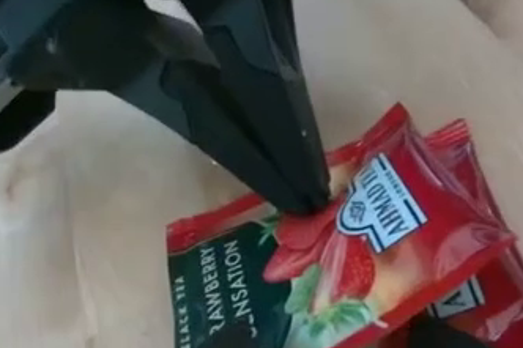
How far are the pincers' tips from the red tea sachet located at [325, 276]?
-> 0.5 in
